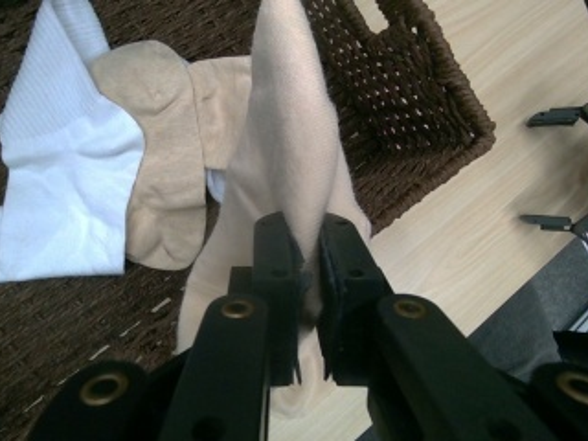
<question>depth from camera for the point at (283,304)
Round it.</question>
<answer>about 0.08 meters</answer>
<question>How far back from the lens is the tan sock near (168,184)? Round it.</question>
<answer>about 0.27 meters</answer>
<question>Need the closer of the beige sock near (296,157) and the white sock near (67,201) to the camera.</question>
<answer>the beige sock</answer>
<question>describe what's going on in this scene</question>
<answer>a black two-fingered gripper is holding a light, pinkish-beige piece of fabric that looks like a sock. below it is a dark brown woven basket with white and tan socks in it, sitting on a pale wood-look surface. a couple of dark tool-like tips poke in from the right side.</answer>
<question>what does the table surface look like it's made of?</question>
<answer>light wood or wood-look laminate</answer>
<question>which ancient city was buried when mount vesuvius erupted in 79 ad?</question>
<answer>pompeii was buried in ash by the eruption, along with nearby towns like herculaneum.</answer>
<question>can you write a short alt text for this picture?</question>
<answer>a black robot gripper pinches a pale piece of fabric above a dark woven basket with socks in it.</answer>
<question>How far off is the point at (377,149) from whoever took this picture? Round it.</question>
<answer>about 0.35 meters</answer>
